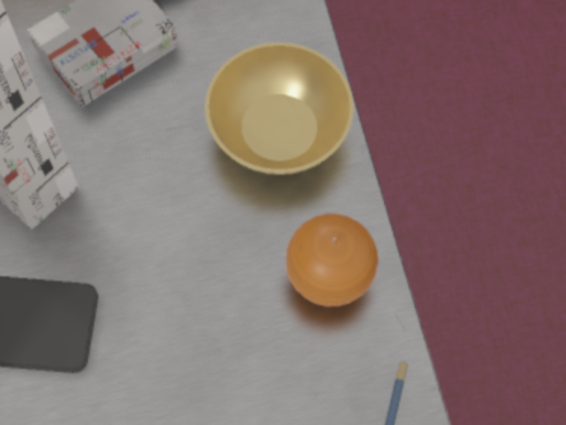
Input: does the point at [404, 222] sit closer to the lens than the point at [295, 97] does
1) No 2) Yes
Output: 1
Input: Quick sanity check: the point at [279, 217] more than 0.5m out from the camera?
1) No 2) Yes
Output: 2
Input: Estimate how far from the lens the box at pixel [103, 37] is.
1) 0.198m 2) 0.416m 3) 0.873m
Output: 3
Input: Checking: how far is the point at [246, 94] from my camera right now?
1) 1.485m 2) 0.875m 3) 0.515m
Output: 2
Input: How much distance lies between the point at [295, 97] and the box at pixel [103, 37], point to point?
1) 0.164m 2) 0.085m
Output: 1
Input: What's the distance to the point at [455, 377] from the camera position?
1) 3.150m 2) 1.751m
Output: 2
